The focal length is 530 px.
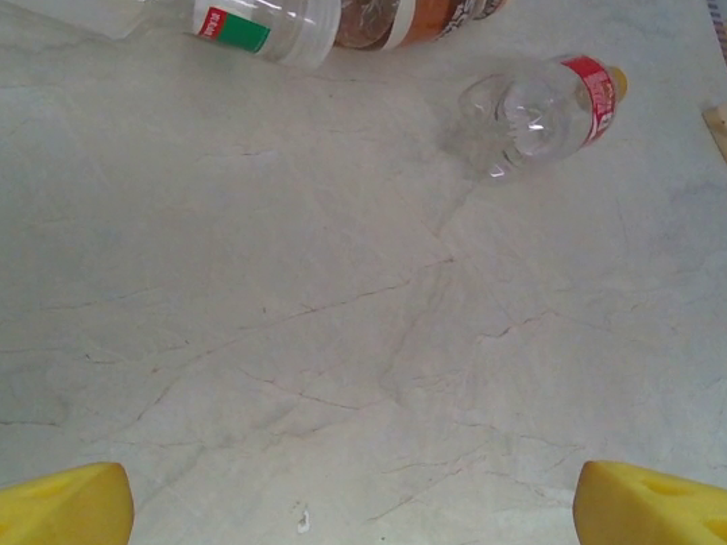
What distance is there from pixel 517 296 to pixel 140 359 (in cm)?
22.0

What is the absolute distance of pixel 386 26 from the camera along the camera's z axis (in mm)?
263

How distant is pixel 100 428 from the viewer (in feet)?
0.616

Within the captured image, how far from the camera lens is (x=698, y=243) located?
0.470 metres

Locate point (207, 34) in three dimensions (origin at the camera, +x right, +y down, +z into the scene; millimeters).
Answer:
(-68, -103, 230)

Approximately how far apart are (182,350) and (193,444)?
3.8cm

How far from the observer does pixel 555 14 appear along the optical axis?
0.442 m

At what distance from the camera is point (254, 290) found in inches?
9.25

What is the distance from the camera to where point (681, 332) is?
418 millimetres

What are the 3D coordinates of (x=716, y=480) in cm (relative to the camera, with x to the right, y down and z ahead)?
(26.1, 15.4, 39.0)

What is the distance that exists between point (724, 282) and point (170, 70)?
0.486 m

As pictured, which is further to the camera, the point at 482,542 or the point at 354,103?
the point at 354,103

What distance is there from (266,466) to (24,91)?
17.9 cm

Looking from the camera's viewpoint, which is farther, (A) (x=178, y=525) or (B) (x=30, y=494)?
(A) (x=178, y=525)

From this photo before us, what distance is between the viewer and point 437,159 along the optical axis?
321 mm

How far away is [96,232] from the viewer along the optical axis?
0.206 metres

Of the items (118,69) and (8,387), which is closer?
(8,387)

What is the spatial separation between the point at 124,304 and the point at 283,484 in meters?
0.099

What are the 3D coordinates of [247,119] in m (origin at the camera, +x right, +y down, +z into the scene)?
(-0.056, -0.074, 0.258)

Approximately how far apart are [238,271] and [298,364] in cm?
5.0

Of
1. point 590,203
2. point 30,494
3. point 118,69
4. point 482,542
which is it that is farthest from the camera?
point 590,203

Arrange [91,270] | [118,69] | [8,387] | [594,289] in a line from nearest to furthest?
[8,387]
[91,270]
[118,69]
[594,289]

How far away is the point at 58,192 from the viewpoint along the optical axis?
0.202m
